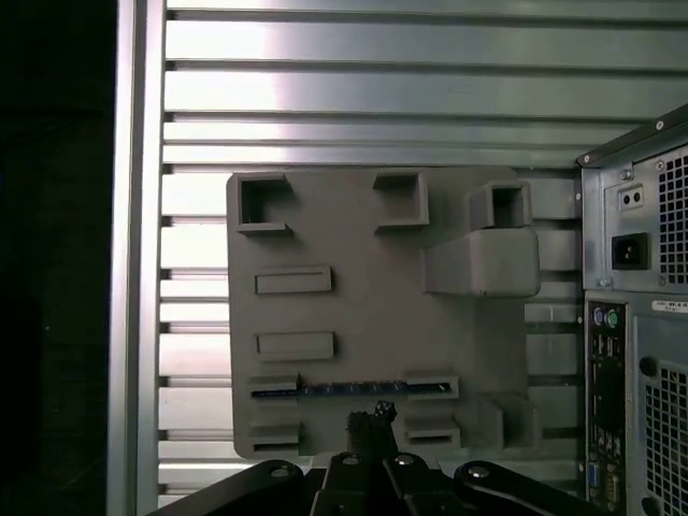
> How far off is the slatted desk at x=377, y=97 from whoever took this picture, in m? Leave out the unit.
0.33
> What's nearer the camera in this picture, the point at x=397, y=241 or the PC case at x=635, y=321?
PC case at x=635, y=321
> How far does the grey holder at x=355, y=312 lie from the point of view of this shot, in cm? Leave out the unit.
31
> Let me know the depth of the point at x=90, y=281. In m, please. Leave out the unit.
1.10
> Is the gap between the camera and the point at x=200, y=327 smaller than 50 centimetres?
yes
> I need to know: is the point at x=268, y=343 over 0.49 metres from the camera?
no
